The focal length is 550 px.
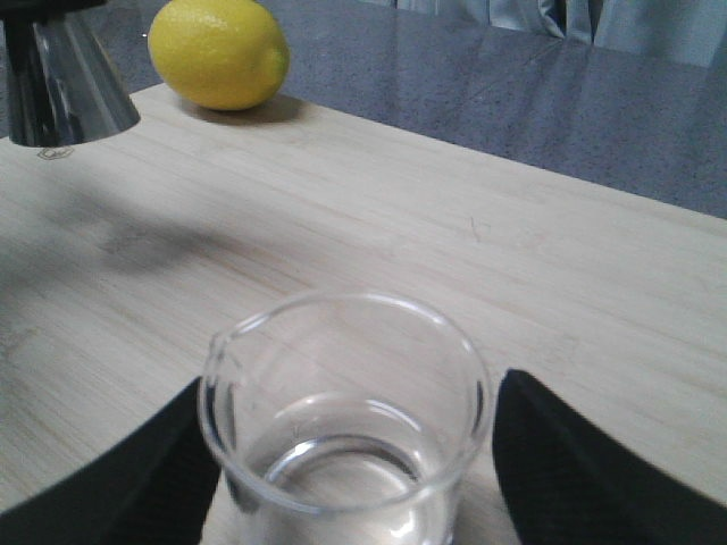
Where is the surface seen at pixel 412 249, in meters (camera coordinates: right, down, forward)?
(0.019, -0.005, 0.229)

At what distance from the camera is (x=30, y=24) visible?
16.5 cm

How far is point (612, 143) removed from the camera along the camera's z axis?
36.4 cm

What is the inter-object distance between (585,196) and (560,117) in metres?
0.153

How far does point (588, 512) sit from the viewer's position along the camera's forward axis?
0.077 meters

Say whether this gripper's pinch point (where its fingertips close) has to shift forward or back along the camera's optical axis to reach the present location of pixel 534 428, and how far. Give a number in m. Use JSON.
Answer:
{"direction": "back", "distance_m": 0.022}

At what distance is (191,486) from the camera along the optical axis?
0.306 ft

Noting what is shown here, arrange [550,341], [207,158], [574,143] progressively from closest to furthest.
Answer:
[550,341], [207,158], [574,143]

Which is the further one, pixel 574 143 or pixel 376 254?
pixel 574 143

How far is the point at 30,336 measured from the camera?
0.609 feet

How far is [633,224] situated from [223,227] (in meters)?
0.180

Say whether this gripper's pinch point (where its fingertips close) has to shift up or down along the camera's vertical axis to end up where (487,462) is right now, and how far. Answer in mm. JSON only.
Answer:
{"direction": "down", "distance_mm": 22}

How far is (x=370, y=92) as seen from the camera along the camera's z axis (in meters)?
0.427

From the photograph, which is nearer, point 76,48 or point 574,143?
point 76,48

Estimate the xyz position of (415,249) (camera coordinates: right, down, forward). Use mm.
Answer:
(20, -5, 229)

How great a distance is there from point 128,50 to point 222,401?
47.0 cm

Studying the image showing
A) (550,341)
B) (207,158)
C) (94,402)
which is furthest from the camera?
(207,158)

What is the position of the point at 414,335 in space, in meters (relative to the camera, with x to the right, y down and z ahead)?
(0.012, 0.019, 0.139)

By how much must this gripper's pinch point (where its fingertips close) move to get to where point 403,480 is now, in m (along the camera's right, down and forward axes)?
(0.008, 0.024, 0.023)

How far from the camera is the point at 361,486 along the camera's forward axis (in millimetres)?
140

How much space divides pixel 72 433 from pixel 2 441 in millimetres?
18

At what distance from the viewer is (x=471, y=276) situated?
214mm

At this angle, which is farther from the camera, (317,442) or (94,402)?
(94,402)

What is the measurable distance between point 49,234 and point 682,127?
1.285 ft

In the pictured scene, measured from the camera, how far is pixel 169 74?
315 mm

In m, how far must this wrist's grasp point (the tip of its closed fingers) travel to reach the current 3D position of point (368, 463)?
0.033

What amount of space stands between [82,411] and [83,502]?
10.2 centimetres
